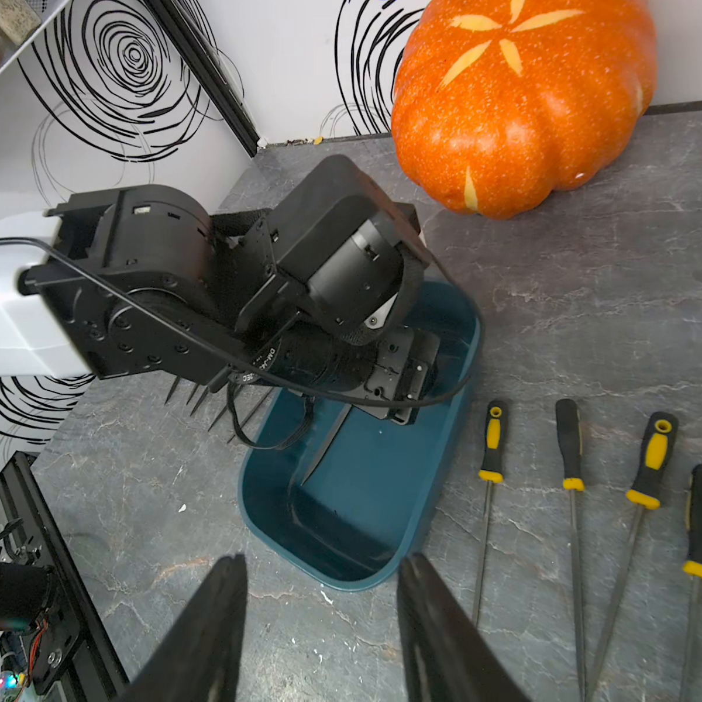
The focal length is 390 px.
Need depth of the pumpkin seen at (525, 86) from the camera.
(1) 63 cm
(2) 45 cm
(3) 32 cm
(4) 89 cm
3

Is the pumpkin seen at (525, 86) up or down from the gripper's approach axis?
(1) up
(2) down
1

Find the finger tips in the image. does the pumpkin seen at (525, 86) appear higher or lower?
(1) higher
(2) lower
1

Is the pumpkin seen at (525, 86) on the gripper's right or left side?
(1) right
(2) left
1

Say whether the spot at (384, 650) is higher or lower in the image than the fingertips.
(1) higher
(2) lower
2

